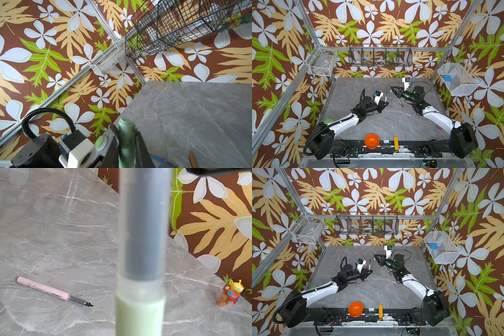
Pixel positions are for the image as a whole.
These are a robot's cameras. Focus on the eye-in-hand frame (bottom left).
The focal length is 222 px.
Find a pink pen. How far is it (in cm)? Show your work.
Pixel: (55, 292)
Opposite edges: (16, 278), (91, 306)
Size in pixels = √((91 − 16)² + (306 − 278)²) = 80 px
True size ≈ 12.4 cm
Distance from the camera = focal length × true size ÷ size in pixels = 222 × 12.4 ÷ 80 = 34.4 cm
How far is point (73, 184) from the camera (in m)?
0.61
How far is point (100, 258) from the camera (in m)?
0.46
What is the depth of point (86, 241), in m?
0.48
